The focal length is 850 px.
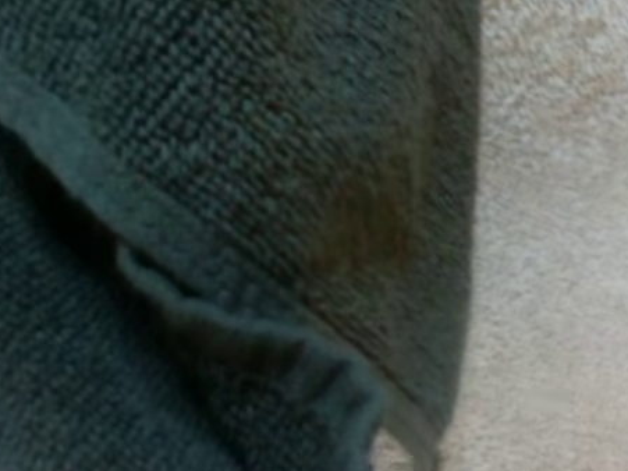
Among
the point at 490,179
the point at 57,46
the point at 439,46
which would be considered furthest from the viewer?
the point at 490,179

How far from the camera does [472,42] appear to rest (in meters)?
0.195

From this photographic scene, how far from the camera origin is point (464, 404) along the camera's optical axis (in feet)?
0.843

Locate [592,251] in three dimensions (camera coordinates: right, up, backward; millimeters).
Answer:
(82, -5, -250)

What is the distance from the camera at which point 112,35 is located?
13.8cm

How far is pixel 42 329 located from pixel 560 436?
188mm

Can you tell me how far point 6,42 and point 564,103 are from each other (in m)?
0.147

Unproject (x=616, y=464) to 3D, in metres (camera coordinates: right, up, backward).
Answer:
(0.102, -0.078, -0.287)

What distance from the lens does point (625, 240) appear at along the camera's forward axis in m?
0.253

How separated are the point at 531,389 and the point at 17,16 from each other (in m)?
0.189

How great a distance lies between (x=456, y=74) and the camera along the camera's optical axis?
0.192 m

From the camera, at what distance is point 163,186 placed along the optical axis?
144 mm

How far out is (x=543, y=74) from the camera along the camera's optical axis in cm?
22.4

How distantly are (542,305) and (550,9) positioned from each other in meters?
0.086

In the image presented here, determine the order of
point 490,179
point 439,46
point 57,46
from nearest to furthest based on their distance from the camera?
point 57,46
point 439,46
point 490,179

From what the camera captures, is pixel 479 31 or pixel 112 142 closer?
pixel 112 142

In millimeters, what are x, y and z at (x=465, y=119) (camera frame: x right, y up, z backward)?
(35, 27, -199)

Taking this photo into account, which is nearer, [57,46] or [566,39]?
[57,46]

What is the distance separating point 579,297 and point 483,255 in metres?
0.038

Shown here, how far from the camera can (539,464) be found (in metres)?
0.276

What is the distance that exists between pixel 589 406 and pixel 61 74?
0.665 ft

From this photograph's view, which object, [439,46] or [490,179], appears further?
[490,179]

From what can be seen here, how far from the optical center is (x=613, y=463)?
286 millimetres
